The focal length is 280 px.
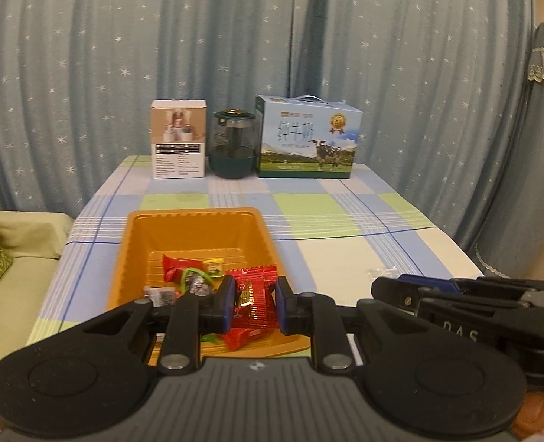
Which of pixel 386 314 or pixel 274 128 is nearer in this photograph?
pixel 386 314

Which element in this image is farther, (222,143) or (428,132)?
(428,132)

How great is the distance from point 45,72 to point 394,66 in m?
1.217

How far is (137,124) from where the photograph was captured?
2.564 ft

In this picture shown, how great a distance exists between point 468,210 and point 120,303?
1669 mm

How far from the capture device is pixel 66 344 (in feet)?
0.179

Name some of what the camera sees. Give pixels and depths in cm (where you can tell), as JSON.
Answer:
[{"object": "blue milk carton box", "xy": [308, 141], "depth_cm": 71.1}, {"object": "white box", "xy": [178, 149], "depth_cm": 63.8}, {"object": "dark green jar", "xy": [232, 149], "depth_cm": 67.3}, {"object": "small clear wrapper", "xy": [381, 271]}, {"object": "red candy packet", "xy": [254, 295], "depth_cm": 14.2}, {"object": "orange tray", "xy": [193, 232], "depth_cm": 44.4}]

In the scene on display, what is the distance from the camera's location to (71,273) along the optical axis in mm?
356

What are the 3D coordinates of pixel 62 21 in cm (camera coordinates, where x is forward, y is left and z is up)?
(50.0, 64.7, 62.8)

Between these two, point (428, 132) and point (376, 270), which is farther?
point (428, 132)

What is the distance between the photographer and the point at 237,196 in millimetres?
631

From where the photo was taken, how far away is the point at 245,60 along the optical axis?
76.0cm

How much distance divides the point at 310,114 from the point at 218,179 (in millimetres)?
291

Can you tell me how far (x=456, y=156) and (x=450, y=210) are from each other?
0.280m

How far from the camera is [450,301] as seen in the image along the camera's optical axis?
117 millimetres

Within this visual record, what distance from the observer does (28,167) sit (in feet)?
2.449

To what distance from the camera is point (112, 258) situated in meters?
0.404

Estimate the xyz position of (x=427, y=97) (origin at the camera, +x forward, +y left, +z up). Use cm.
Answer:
(95.0, -66.1, 51.0)
